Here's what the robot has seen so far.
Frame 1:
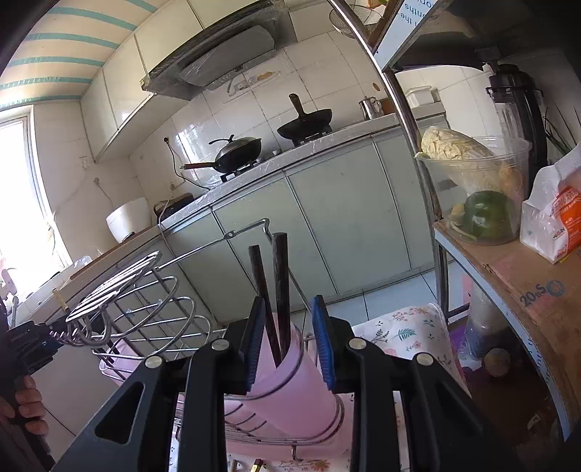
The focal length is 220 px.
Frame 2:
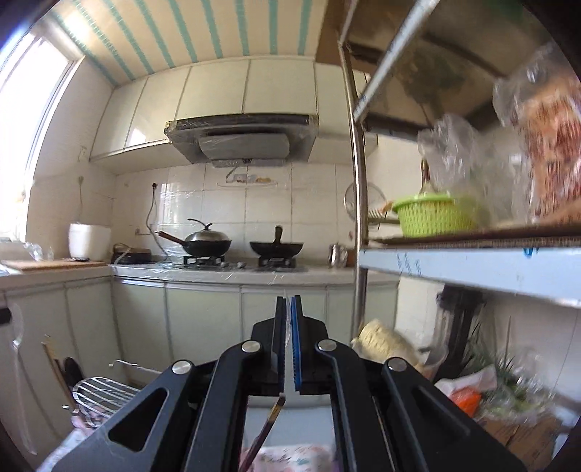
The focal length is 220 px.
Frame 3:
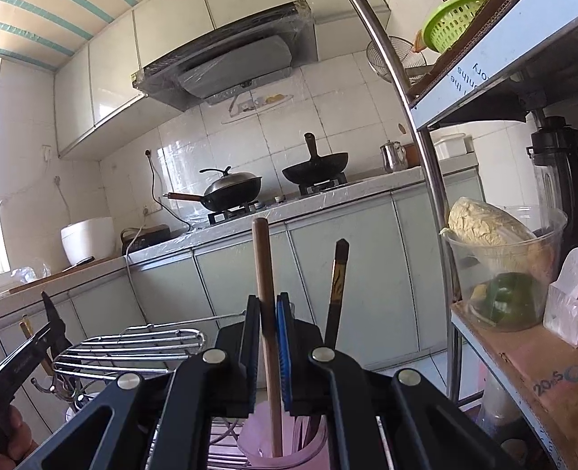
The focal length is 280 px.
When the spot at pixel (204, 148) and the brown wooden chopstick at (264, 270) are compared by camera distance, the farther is the spot at pixel (204, 148).
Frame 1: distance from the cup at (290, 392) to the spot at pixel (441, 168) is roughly 41.3 centimeters
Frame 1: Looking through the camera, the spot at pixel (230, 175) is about 120.5 centimeters away.
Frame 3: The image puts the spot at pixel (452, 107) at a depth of 29.7 centimeters.
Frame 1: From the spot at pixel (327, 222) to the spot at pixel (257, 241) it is 32.8 centimeters.
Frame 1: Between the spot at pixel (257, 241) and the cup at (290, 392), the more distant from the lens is the spot at pixel (257, 241).
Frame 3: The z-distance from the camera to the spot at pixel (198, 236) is 102.5 centimeters.
